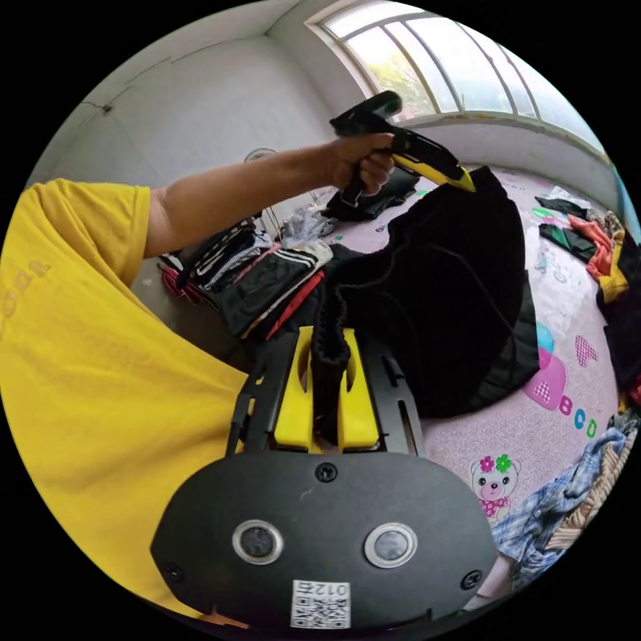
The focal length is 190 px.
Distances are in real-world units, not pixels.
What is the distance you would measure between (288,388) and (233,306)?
0.65 m

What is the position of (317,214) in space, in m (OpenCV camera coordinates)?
(-0.006, -0.756, 1.139)

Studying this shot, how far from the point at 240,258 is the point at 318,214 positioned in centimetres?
67.6

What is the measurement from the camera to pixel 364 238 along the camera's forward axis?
83.8 centimetres

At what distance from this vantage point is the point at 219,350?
2028 mm

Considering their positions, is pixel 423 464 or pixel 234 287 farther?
pixel 234 287

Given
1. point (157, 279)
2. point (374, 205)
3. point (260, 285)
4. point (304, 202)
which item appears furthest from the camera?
point (304, 202)

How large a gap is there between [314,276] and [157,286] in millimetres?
1670

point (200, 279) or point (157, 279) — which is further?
point (157, 279)

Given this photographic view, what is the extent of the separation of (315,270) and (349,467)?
0.66 m

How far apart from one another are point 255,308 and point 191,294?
1408 mm

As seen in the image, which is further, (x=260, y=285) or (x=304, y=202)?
(x=304, y=202)

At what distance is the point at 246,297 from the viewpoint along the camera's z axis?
0.62 m

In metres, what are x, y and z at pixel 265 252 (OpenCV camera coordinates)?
(-0.259, -0.361, 0.855)

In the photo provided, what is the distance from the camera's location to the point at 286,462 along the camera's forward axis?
46mm

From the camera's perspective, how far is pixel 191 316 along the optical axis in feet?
5.54

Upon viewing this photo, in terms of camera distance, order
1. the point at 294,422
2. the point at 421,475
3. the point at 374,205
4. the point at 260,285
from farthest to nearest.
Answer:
the point at 374,205 → the point at 260,285 → the point at 294,422 → the point at 421,475

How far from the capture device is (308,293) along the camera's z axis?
67.3 centimetres

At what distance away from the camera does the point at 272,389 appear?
0.07 meters

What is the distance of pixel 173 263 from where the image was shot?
1353 mm

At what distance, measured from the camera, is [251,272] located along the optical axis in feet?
2.38

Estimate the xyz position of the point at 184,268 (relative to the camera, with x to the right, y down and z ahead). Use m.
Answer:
(-0.618, -0.266, 0.710)

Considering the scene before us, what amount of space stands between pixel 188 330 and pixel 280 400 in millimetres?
2150
